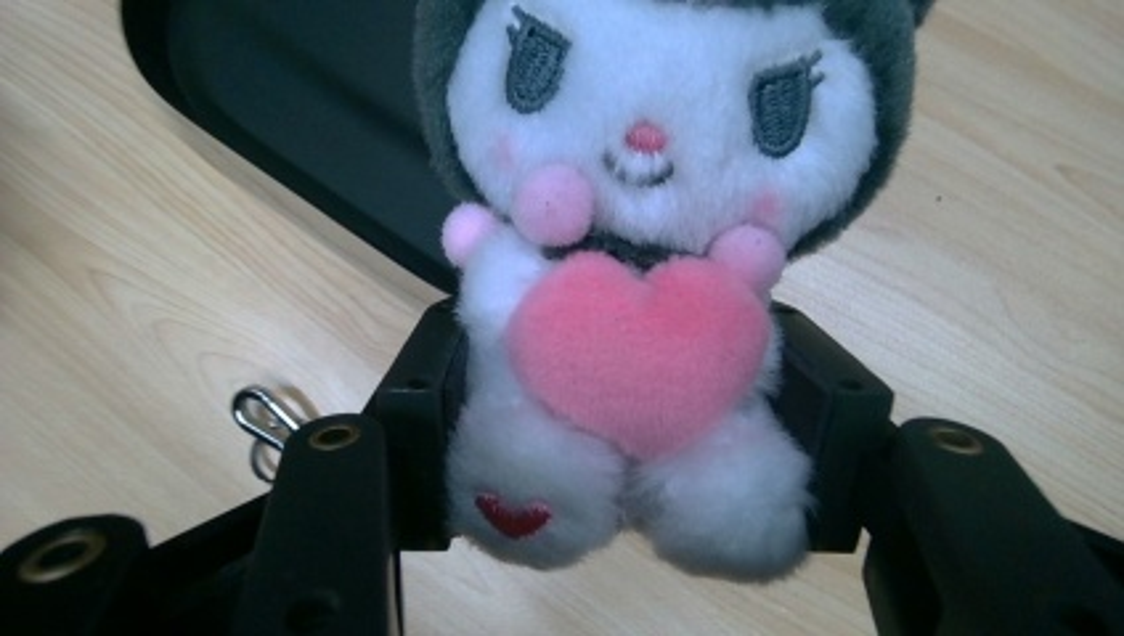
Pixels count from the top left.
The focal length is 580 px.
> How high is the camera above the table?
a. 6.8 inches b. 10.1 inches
b
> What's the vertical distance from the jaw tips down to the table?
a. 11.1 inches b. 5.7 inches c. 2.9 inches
b
